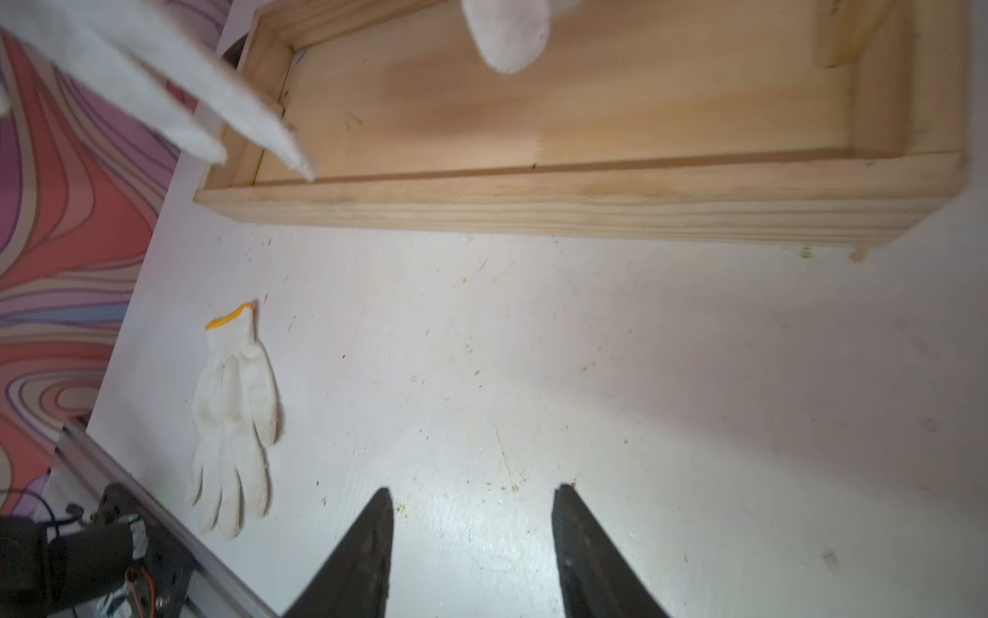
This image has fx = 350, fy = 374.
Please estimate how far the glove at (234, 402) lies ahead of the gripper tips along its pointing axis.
8.3 inches.
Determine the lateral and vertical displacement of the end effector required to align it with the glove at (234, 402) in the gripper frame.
Left 9.8 inches, down 5.9 inches.
